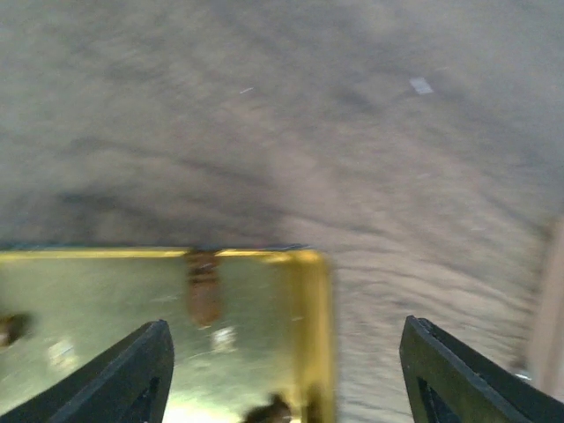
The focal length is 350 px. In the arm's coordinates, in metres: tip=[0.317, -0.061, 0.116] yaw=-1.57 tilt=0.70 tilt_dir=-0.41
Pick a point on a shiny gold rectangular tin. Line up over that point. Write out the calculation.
Shiny gold rectangular tin: at (267, 345)
Where the gripper would land: (227, 312)
Gap right in the picture ≈ 0.023 m
Gap up in the picture ≈ -0.020 m
Picture right, in the arm's axes = (cos(yaw), sin(yaw)) = (cos(-1.57), sin(-1.57)) = (0.001, -1.000)
Picture up, in the arm's axes = (-sin(yaw), cos(yaw)) = (1.000, 0.001)
Move = gap right × picture right + gap up × picture up = 0.023 × (0.001, -1.000) + (-0.020) × (1.000, 0.001) = (-0.020, -0.023) m
Goal = tip + move = (0.317, -0.061) + (-0.020, -0.023) = (0.297, -0.084) m
Length of the move = √((-0.020)² + (-0.023)²) = 0.030 m
Already lined up (within 0.02 m)? 0.030 ≥ 0.02, so no
